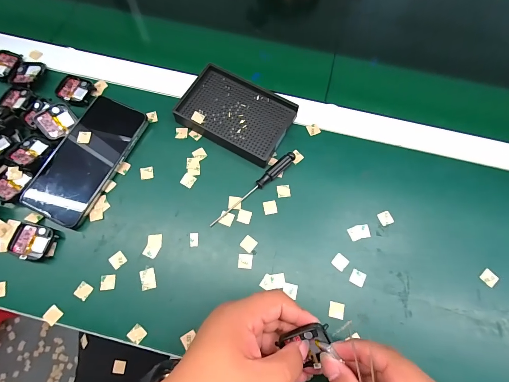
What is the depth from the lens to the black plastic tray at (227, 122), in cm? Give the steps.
Edge pixels: (188, 88), (282, 138)
Real span parallel to the image plane ≈ 14.0 cm
Apparent span = √((282 - 188)² + (138 - 88)²) = 106 px
Focal length ≈ 280 px
Distance from the camera = focal length · real span / apparent span = 280 · 14.0 / 106 = 37.0 cm
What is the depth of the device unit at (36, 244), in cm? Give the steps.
Edge pixels: (41, 225), (23, 259)
Real span parallel to the image plane ≈ 4.4 cm
Apparent span = √((41 - 23)² + (259 - 225)²) = 38 px
Distance from the camera = focal length · real span / apparent span = 280 · 4.4 / 38 = 32.4 cm
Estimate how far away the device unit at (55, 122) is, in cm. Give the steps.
Edge pixels: (42, 132), (70, 109)
Real span parallel to the image plane ≈ 4.6 cm
Apparent span = √((70 - 42)² + (132 - 109)²) = 36 px
Distance from the camera = focal length · real span / apparent span = 280 · 4.6 / 36 = 35.8 cm
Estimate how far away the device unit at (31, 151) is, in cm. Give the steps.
Edge pixels: (14, 163), (44, 139)
Real span parallel to the image plane ≈ 4.6 cm
Apparent span = √((44 - 14)² + (163 - 139)²) = 38 px
Distance from the camera = focal length · real span / apparent span = 280 · 4.6 / 38 = 33.9 cm
